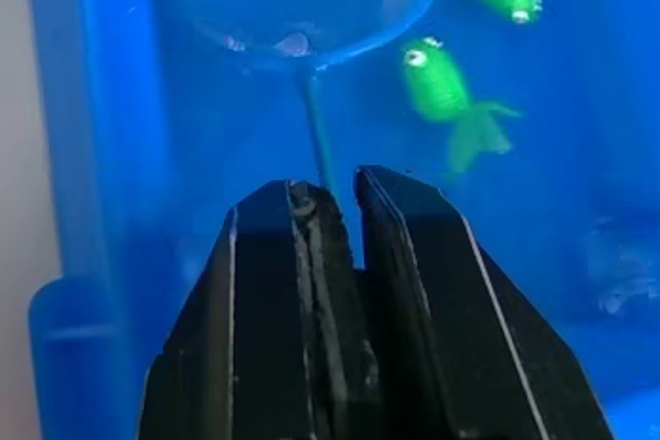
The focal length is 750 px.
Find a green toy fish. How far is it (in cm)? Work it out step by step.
Pixel: (433, 80)
Edges: (424, 38), (492, 152)
Size in pixels = sqrt((492 - 424)^2 + (152 - 38)^2) = 133 px
True size ≈ 3.7 cm
Depth = focal length * true size / size in pixels = 750 * 3.7 / 133 = 20.9 cm
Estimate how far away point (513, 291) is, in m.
0.067
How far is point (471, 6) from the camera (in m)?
0.219
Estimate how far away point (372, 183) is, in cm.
8.3
